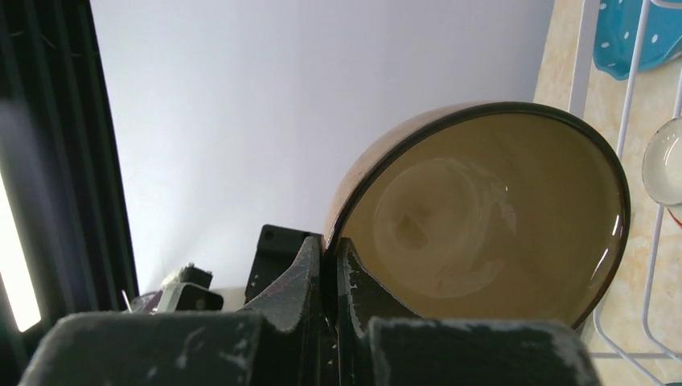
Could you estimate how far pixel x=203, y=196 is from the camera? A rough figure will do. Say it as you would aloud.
eight hundred sixty-one millimetres

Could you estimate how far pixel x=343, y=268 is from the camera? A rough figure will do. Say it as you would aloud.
one hundred six millimetres

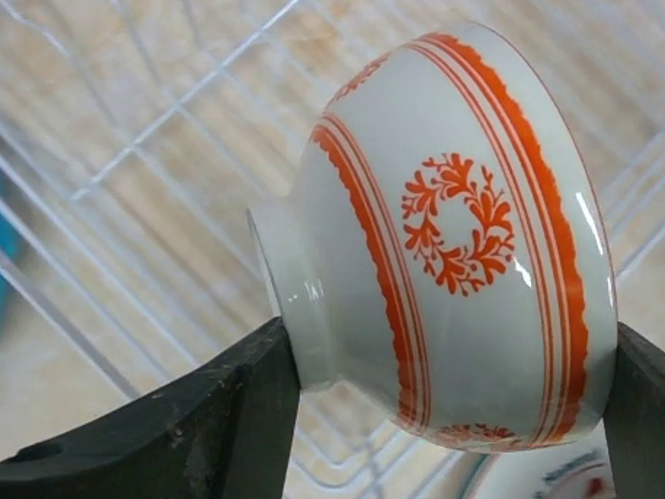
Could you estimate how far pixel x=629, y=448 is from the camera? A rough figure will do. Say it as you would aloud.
one hundred twelve millimetres

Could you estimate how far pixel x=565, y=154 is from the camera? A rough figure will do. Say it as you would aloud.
one hundred twelve millimetres

